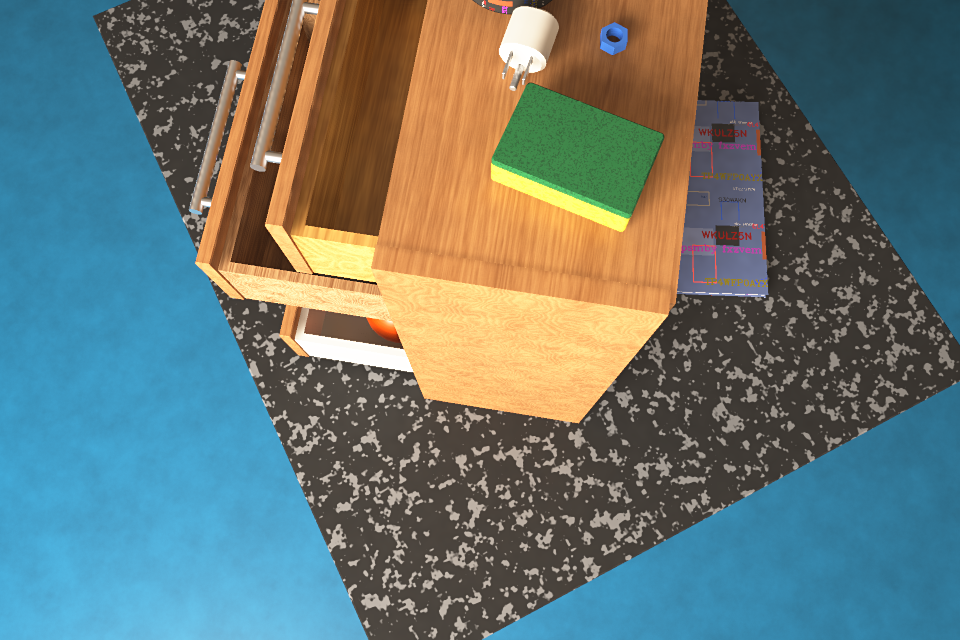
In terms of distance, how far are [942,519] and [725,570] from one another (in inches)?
17.21

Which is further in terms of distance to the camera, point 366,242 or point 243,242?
point 243,242

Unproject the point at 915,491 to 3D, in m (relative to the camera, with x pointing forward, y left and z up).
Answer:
(1.602, -0.850, -0.335)

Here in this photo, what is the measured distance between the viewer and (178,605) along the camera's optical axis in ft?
5.089

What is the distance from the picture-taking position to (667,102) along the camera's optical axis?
0.513 meters

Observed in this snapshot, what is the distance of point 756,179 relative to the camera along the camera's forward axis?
98.9 centimetres

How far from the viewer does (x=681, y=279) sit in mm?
957

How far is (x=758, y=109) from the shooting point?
3.325 feet

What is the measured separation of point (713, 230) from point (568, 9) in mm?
502

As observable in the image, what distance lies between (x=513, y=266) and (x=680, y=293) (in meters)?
0.523

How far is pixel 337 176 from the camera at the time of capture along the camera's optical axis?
1.951 feet

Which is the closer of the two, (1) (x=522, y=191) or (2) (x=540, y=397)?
(1) (x=522, y=191)

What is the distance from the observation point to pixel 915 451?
162.2cm

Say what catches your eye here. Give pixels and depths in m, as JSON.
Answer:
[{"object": "nut", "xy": [616, 32], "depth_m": 0.522}, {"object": "charger", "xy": [527, 42], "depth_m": 0.495}]

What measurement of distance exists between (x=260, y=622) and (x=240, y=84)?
3.312ft

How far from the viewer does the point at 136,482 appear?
63.40 inches

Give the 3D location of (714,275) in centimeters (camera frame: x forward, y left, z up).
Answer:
(95.8, -27.4, 5.2)

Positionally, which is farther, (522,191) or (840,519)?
(840,519)
